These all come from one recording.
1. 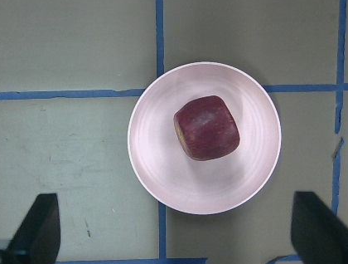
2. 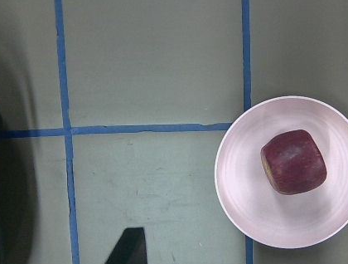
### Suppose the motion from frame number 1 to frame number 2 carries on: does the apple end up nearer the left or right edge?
right

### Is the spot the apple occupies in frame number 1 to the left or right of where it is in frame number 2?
left

